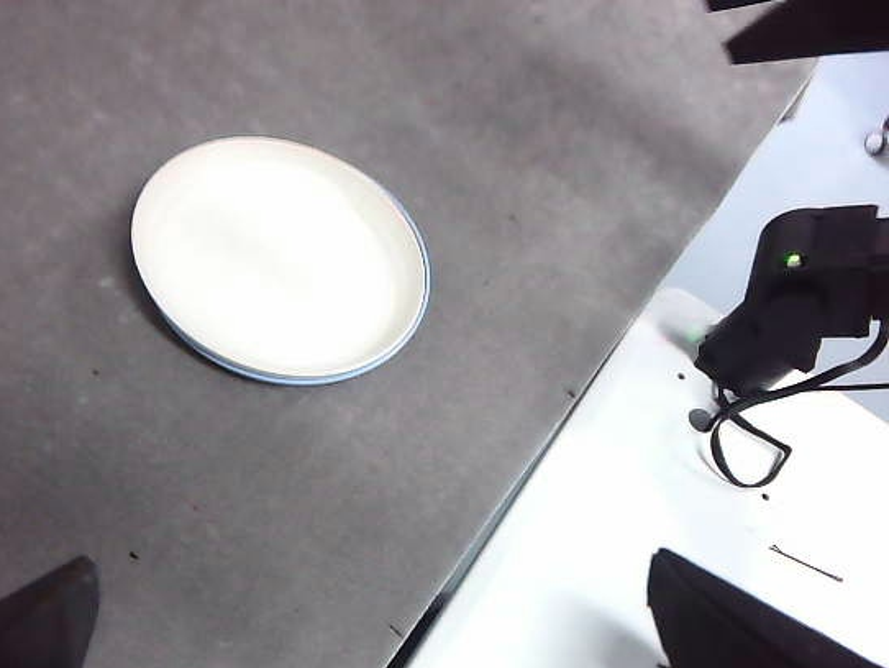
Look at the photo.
Input: What's the white plate at pixel x=279, y=256's width? (in cm) No need to be exact.
Output: 21 cm
